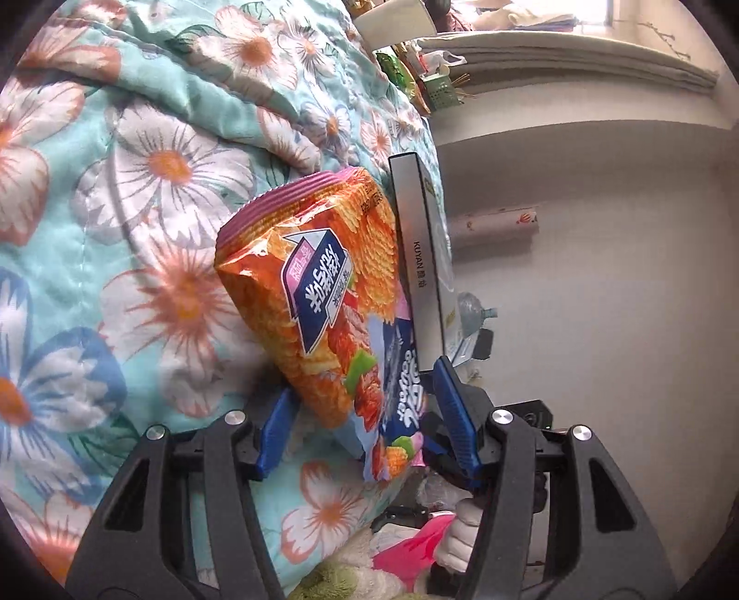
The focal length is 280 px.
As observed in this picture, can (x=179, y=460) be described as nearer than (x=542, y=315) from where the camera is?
Yes

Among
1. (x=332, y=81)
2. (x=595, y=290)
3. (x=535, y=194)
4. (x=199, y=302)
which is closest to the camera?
(x=199, y=302)

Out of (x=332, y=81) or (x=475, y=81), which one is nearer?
(x=332, y=81)

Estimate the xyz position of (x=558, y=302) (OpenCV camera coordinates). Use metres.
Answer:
(1.145, 0.054, 1.472)

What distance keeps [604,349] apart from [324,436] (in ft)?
6.27

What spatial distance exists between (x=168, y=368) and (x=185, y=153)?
2.96 inches

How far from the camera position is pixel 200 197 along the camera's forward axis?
8.6 centimetres

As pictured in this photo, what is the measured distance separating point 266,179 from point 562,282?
1.81 metres

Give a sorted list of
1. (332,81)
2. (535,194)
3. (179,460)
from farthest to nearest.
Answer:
(535,194), (332,81), (179,460)

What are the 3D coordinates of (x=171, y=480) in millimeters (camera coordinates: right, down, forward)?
(-54, 51, 50)

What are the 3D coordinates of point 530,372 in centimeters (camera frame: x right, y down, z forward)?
(99.5, 49.6, 153.5)

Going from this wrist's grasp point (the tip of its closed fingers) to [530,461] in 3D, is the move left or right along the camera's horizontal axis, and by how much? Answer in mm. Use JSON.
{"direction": "right", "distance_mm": 42}

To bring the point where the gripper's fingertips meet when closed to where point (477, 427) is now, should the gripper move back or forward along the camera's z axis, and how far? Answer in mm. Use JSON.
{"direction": "back", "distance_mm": 55}

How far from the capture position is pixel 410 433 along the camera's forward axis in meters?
0.19

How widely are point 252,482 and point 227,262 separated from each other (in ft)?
0.28

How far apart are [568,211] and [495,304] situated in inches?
31.19

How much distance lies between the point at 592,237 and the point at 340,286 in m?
1.90

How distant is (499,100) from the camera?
1083mm

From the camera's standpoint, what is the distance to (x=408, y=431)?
0.19 meters

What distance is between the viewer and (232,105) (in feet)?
0.30

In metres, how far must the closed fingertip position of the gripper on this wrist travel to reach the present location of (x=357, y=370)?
0.01

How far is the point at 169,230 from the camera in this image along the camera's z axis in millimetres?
74

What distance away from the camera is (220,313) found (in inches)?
3.54

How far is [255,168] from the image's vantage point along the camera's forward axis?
111 mm

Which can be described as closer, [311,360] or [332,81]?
[311,360]

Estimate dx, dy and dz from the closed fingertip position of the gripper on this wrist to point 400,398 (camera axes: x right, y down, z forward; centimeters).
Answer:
(1.9, 3.5, 5.0)

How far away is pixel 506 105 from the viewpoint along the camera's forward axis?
3.502 ft
